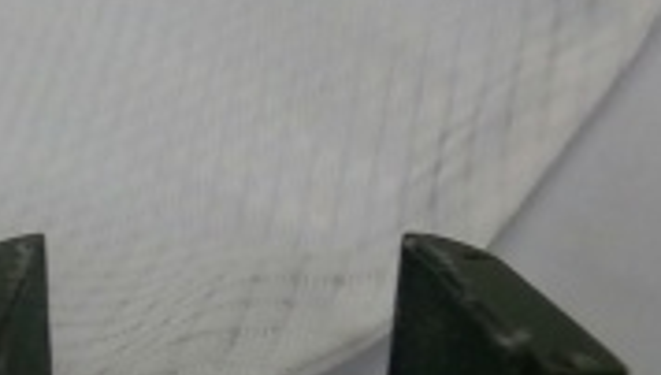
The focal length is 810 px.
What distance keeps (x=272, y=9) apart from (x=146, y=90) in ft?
0.117

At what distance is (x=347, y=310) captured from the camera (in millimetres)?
151

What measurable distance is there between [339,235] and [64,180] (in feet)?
0.220

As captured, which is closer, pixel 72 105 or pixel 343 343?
pixel 343 343

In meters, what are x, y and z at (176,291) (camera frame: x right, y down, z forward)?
(-0.032, 0.021, 0.162)

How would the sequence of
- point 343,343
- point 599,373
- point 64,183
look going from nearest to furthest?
point 599,373 → point 343,343 → point 64,183

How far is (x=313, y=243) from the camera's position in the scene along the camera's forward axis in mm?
166

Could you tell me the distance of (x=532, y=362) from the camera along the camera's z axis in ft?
0.246

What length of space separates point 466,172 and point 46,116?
0.100 metres

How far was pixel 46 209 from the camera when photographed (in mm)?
179

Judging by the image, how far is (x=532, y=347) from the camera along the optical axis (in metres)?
0.076

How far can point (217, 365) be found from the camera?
0.476 feet

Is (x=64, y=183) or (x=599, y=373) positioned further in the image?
(x=64, y=183)

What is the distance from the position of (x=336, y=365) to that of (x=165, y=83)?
0.086 m

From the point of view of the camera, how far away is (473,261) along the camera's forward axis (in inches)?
3.76

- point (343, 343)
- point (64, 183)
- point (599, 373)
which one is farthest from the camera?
point (64, 183)

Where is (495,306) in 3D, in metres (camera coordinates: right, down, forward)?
(0.016, 0.012, 0.084)

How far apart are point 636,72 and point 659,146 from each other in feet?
0.061

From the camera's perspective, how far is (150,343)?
154 mm

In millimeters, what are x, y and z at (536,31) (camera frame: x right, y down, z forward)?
(43, -33, 191)

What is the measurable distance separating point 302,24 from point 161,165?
0.047m

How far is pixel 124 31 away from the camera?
0.662ft
